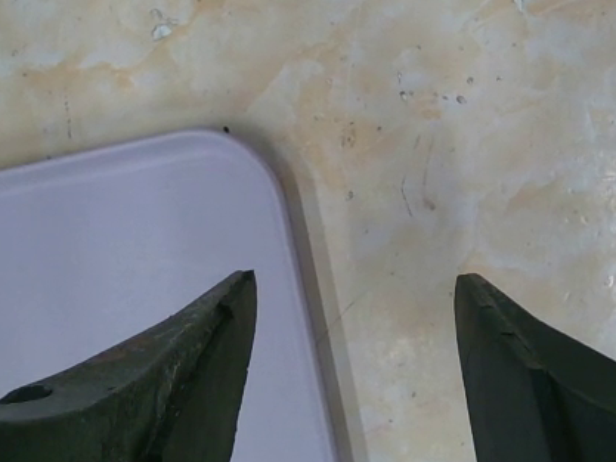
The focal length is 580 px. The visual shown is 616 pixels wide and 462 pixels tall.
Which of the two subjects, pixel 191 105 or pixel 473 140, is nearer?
pixel 473 140

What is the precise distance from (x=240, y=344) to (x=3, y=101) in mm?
186

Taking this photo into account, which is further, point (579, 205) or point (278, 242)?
point (278, 242)

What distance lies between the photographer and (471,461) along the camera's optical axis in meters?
0.220

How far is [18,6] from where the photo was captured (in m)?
0.251

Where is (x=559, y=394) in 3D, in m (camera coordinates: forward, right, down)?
(0.074, 0.033, 0.022)

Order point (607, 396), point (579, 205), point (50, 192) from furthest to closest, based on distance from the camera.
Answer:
point (50, 192) → point (579, 205) → point (607, 396)

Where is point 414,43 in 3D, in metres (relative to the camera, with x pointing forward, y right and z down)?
(0.207, 0.039, -0.069)

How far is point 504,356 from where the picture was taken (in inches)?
3.87

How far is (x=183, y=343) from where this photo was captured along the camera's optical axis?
0.330 feet

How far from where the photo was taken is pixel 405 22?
20.7 cm

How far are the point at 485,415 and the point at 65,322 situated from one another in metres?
0.203

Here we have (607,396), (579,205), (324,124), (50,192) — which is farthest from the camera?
(50,192)

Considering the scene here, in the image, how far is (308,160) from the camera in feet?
0.735

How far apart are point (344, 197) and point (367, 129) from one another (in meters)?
0.027

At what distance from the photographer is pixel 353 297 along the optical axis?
0.740 feet

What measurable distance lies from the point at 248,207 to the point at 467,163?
0.086 metres

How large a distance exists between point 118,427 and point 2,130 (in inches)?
9.00

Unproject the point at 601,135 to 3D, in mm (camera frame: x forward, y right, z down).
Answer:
(193, 104, -34)

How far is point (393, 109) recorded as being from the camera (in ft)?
0.697

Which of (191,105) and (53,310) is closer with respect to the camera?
(191,105)

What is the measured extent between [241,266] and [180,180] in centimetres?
4.2

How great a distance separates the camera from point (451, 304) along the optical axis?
0.215 meters
